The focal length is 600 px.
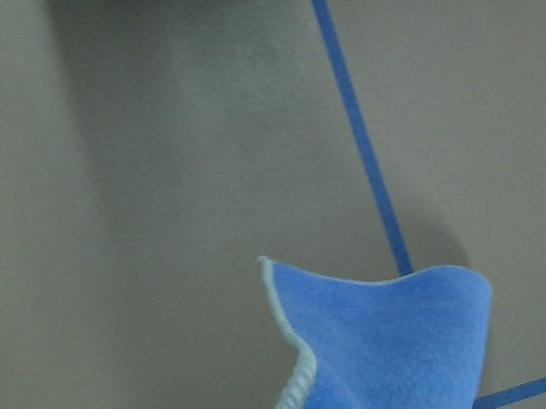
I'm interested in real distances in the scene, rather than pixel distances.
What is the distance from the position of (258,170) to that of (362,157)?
7.4cm

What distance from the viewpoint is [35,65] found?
0.454 m

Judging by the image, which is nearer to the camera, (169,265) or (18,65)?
(169,265)

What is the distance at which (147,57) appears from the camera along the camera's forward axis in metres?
0.446

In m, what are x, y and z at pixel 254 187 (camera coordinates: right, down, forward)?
(-0.013, -0.012, 0.427)

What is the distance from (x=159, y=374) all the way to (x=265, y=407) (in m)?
0.077

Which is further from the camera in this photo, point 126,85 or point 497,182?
point 126,85

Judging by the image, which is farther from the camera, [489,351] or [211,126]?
[211,126]

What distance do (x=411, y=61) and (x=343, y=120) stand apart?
63mm

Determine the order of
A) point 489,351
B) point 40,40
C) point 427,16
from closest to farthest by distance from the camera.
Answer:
point 489,351 < point 427,16 < point 40,40

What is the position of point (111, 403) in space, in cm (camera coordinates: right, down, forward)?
(-11.2, 13.8, 41.9)

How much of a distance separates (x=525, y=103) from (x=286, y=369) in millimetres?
250

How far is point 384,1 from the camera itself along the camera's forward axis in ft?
1.421

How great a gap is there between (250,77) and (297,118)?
45mm

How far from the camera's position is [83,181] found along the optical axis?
440mm

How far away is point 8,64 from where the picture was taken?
456 mm

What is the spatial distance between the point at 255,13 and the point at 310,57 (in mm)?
51

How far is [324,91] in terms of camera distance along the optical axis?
43.0 centimetres

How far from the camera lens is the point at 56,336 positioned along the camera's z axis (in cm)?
42.8

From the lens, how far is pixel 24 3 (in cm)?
46.1

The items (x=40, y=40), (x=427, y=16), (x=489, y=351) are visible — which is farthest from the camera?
(x=40, y=40)

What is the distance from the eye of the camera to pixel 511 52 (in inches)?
16.50

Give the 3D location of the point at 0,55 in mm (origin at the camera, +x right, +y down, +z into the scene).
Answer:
(-196, -107, 458)
